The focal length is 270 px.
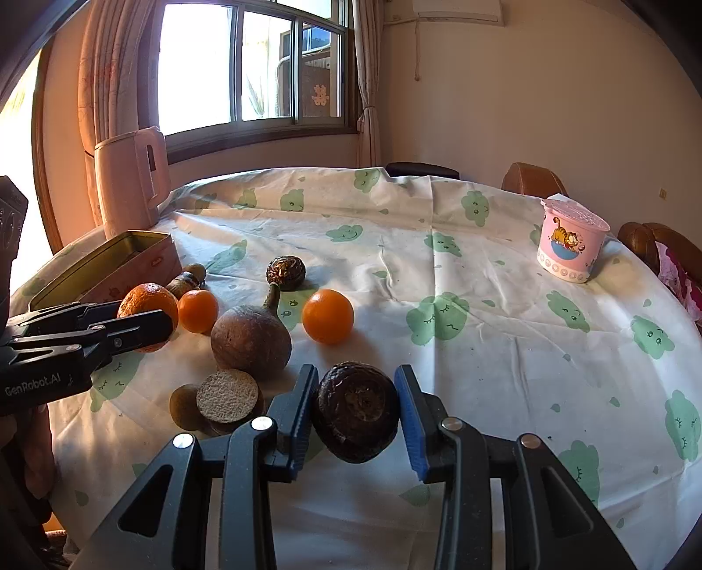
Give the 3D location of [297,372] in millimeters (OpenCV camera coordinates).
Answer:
(-36, 44, 163)

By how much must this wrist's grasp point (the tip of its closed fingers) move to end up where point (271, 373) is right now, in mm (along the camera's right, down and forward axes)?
(-47, 3, 11)

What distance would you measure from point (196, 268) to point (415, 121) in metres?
2.52

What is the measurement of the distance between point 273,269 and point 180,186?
123.2 centimetres

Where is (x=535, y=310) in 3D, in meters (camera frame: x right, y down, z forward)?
(0.173, 0.008, 0.214)

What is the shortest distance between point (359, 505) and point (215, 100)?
1727mm

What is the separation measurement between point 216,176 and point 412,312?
4.654ft

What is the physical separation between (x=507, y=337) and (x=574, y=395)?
0.07 meters

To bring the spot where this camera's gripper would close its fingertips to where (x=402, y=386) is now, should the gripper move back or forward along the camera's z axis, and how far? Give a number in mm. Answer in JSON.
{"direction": "back", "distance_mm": 29}

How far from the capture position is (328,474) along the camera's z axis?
0.11 meters

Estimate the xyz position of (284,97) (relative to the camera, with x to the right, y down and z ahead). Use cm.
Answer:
(-48.4, -142.3, 143.4)

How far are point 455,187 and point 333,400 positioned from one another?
0.39 metres

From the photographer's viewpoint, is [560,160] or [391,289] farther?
[560,160]

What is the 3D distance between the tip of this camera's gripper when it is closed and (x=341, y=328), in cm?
4.9

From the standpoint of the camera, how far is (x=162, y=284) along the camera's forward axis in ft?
0.80

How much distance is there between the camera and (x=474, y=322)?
198 millimetres

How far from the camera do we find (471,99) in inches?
64.87

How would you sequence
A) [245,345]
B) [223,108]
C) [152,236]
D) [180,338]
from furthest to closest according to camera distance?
[223,108], [152,236], [180,338], [245,345]

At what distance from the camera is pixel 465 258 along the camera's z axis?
0.29 metres

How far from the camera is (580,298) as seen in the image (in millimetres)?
230

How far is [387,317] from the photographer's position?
0.20 m

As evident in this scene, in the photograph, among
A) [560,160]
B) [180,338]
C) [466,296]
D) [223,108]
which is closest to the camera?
[180,338]

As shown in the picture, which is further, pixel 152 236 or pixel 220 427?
pixel 152 236

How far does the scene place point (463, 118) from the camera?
178.3cm

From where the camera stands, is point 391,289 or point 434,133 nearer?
point 391,289

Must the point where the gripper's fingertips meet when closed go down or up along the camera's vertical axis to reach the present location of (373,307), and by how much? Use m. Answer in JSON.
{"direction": "up", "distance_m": 0.032}

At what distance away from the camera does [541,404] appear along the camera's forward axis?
0.14 metres
